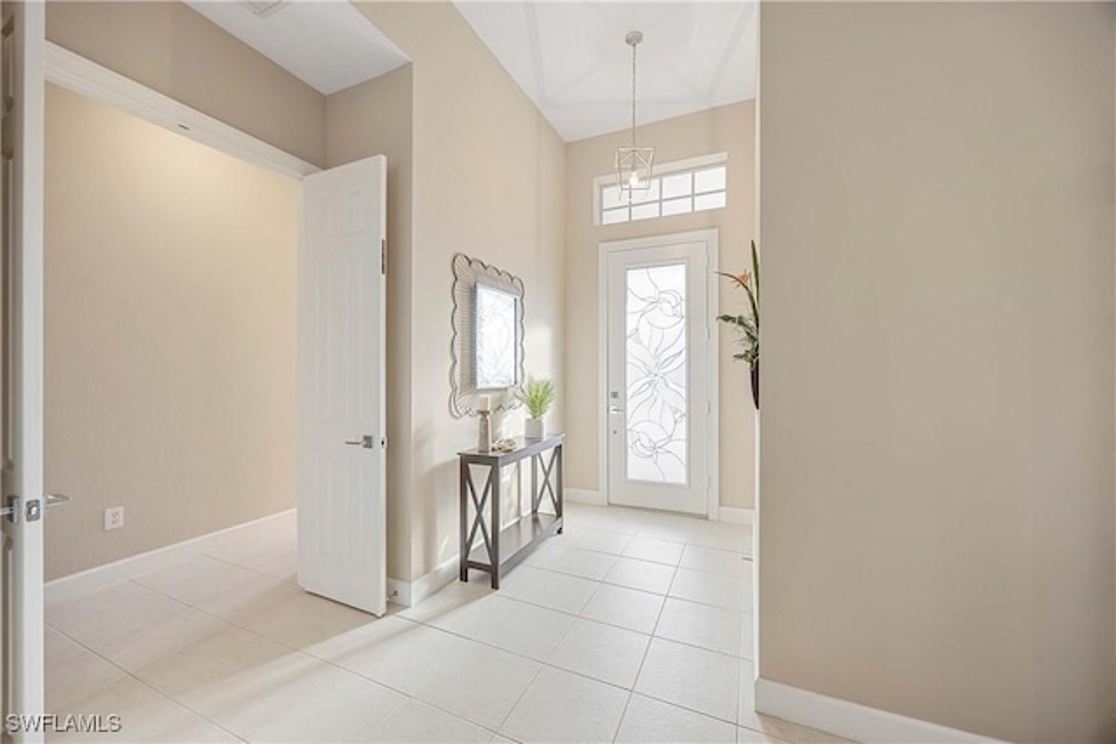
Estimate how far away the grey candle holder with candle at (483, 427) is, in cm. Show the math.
Edges: (483, 394), (484, 453)
Real size ≈ 37.8 cm
Apparent size = √((484 - 483)² + (453 - 394)²) = 59 px
Focal length ≈ 440 px
Distance from the camera = focal length · real size / apparent size = 440 · 37.8 / 59 = 281.9 cm
